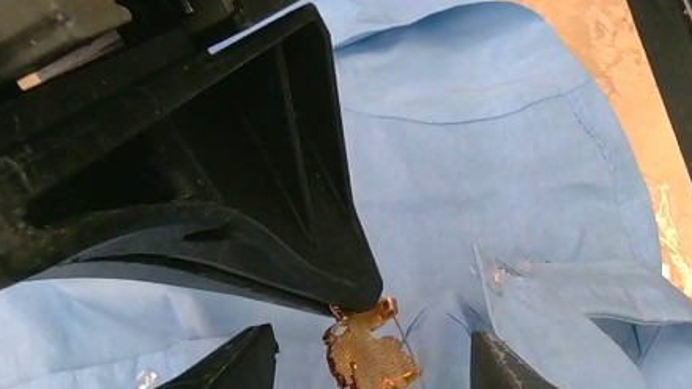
If the photo were rotated 180 degrees, which side would the garment at [500, 191] end up on, left or right?
=> Left.
Which half of the picture (left or right) would you mask so that the part of the garment at [500, 191] stays visible?
=> Left.
